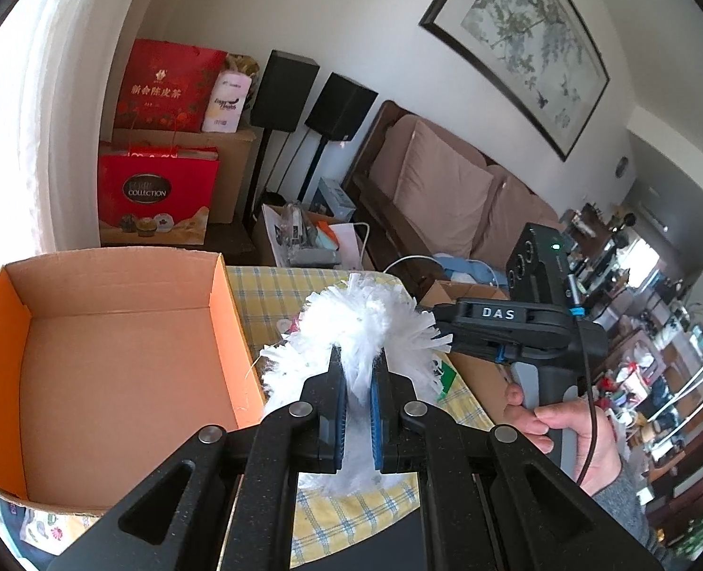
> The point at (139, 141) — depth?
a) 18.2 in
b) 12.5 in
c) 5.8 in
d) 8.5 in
a
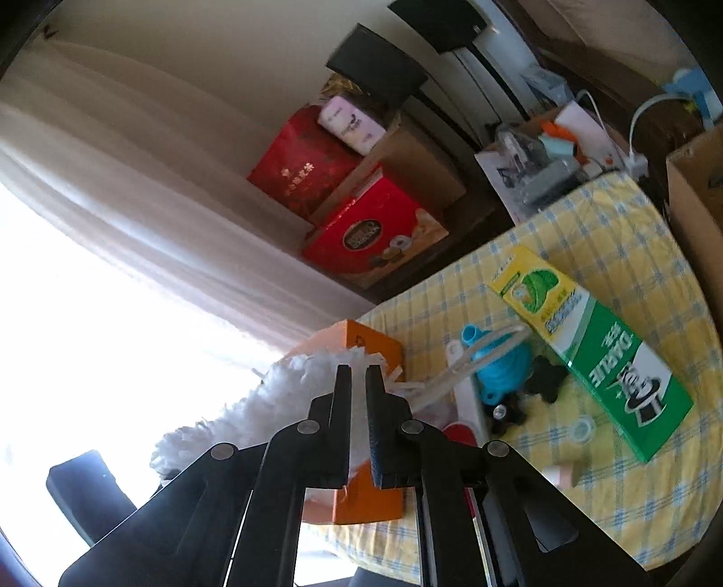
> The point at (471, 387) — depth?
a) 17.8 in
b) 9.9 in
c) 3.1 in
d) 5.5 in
b
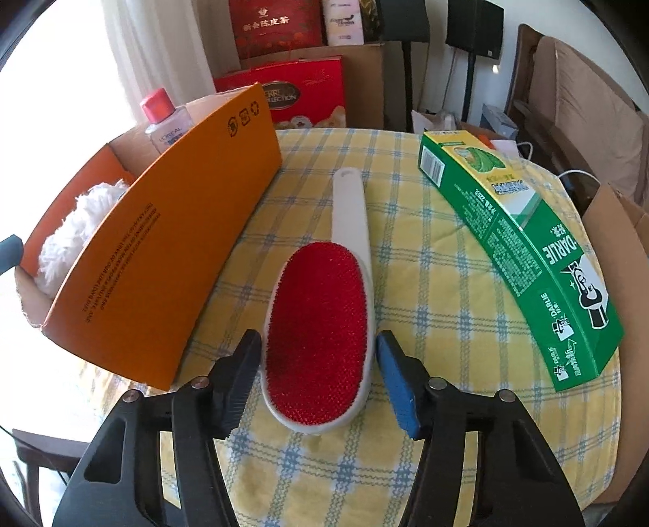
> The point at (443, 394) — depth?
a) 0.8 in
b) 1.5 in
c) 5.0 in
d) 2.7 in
d
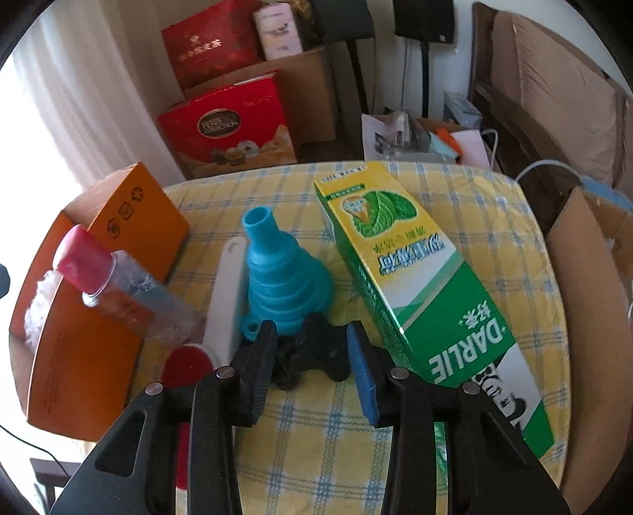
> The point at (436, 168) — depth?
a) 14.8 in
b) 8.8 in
b
